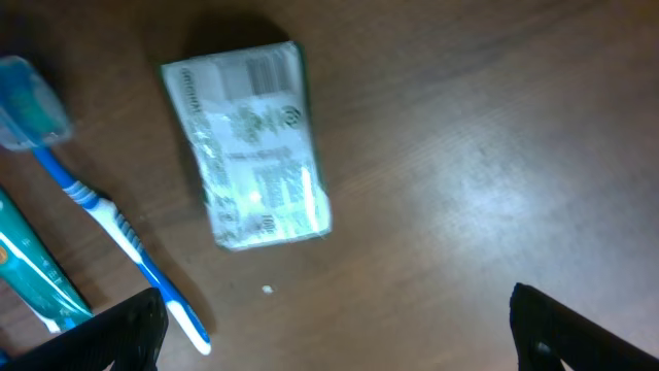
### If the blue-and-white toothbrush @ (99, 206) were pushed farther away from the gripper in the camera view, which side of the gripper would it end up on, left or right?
left

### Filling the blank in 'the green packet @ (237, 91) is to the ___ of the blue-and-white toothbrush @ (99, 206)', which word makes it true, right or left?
right

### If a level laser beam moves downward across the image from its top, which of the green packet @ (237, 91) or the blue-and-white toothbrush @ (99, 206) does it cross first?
the green packet

